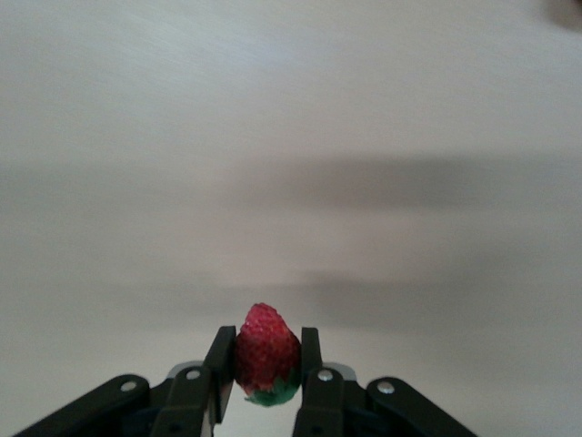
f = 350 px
In this image, is the point at <508, 358> over 0.4 metres away from the camera?
No.

Between the point at <541, 308> and the point at <166, 28>, how far is it?
Looks like 0.277 metres.

The point at <166, 28> nearer to the lens than the point at <130, 256>?
Yes.

How far off is the point at <275, 184> from the point at <133, 248>?
~0.103 metres

Please compute the straight-line distance between the point at <508, 358> and the point at <130, 256>.
Somewhere around 0.260 metres.

